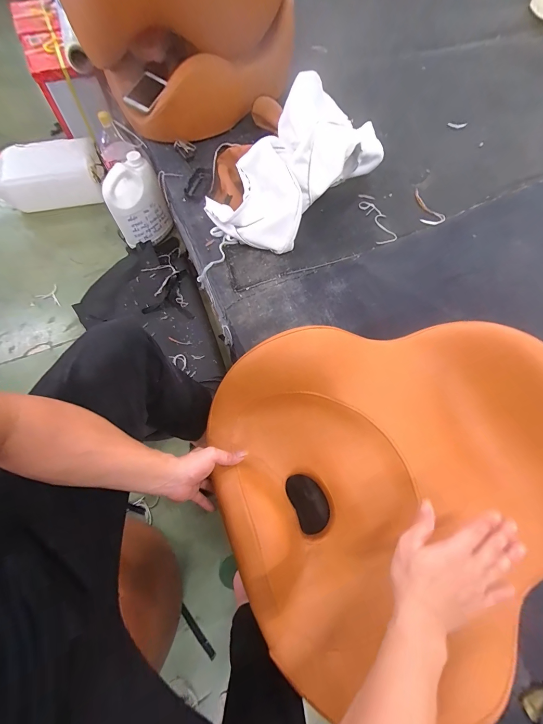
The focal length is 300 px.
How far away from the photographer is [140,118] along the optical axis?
926 millimetres

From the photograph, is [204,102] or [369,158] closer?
[369,158]

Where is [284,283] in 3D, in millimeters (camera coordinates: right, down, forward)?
(33, -197, 748)

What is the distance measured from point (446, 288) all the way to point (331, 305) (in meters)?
0.290

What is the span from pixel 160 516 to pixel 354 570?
1.886ft

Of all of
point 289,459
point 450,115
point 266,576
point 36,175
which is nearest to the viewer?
point 266,576

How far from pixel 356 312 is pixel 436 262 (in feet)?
0.886

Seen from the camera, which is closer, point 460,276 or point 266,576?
point 266,576

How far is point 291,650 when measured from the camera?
0.440 m

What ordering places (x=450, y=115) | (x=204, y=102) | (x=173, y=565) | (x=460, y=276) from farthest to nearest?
(x=450, y=115), (x=204, y=102), (x=460, y=276), (x=173, y=565)

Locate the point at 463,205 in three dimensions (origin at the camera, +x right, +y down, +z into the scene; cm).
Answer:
(57.1, -46.6, 88.2)

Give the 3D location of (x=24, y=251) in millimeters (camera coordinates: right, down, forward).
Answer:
(-1023, -458, 1231)

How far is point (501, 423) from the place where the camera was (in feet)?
1.523

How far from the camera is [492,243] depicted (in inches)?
32.09

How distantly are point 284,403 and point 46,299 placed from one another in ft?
3.397

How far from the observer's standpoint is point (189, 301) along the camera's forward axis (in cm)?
102.3

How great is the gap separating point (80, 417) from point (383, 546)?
479 millimetres

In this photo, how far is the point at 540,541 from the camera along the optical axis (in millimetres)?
416

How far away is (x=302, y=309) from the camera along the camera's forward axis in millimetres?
723

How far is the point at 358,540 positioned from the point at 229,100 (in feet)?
4.267

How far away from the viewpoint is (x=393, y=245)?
805 mm

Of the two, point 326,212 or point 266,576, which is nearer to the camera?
point 266,576

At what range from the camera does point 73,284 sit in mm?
1080
